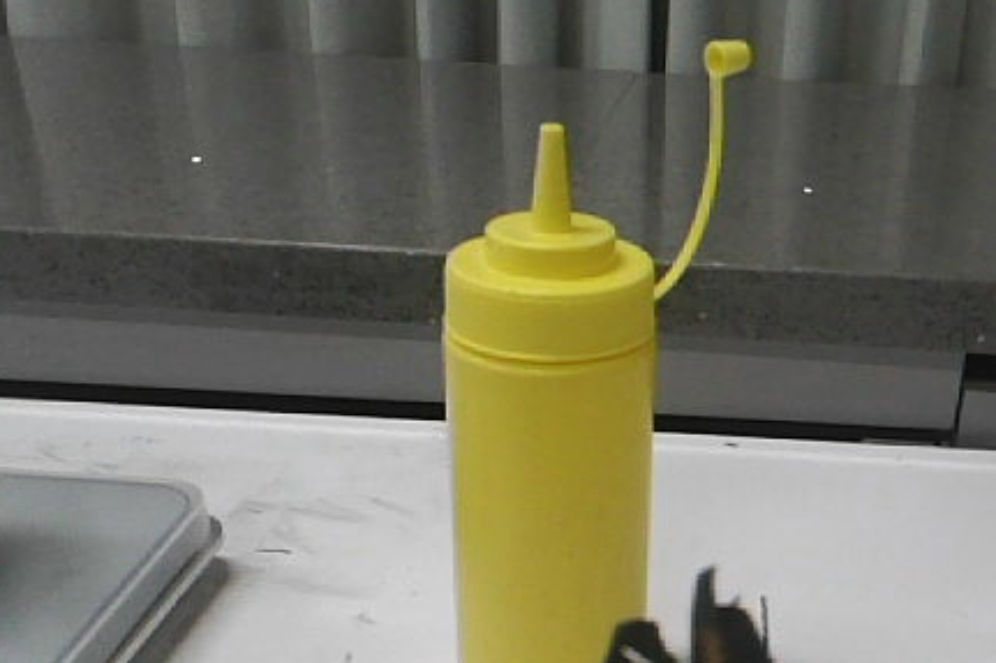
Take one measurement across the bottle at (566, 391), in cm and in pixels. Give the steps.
Real size ≈ 6.0 cm
Edge pixels: (448, 369), (652, 407)
Size in pixels = √((652 - 448)² + (407 - 369)²) = 208 px
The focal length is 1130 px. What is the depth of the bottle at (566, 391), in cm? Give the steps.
Distance from the camera = focal length · real size / size in pixels = 1130 · 6.0 / 208 = 32.6 cm
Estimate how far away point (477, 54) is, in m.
1.183
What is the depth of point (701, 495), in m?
0.543
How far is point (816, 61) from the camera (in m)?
1.142
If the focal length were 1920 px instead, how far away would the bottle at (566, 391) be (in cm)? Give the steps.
Distance from the camera = focal length · real size / size in pixels = 1920 · 6.0 / 208 = 55.4 cm
